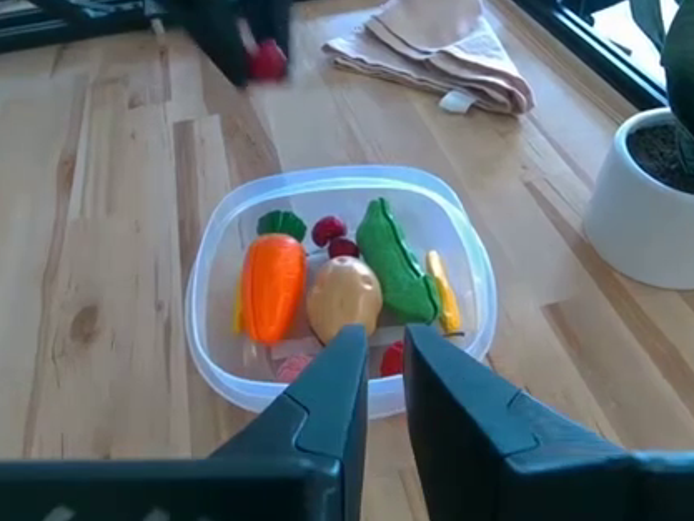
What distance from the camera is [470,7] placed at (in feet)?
2.08

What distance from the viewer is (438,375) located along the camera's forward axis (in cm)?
8.2

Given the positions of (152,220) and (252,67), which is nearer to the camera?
(252,67)

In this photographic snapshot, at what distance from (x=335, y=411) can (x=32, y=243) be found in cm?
43.4

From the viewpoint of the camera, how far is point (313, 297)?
35.0 cm

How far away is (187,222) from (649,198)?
0.33 metres

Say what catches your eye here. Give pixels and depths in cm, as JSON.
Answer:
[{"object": "orange carrot", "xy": [272, 280], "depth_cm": 34.6}]

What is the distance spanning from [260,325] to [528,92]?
13.49 inches

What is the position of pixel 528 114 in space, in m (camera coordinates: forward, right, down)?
(0.517, 0.173, -0.140)

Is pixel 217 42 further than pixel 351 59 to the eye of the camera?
No

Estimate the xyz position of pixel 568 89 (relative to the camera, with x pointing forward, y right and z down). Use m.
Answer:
(0.544, 0.222, -0.172)

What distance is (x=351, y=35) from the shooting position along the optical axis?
62.7 cm

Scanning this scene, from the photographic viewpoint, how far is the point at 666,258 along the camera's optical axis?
34.8 cm

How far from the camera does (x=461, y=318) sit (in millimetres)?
346

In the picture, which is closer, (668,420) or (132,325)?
(668,420)

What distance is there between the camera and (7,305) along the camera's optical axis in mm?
381

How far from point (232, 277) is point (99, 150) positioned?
9.27 inches

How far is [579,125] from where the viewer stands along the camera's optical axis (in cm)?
50.0
